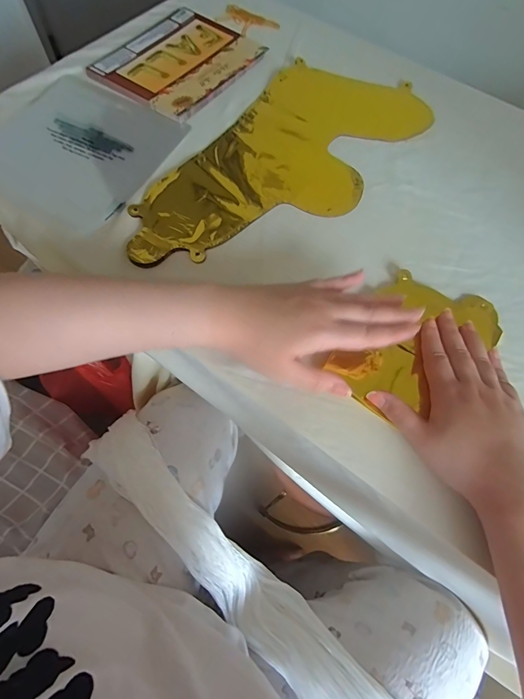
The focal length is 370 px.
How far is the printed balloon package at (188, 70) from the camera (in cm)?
53.3
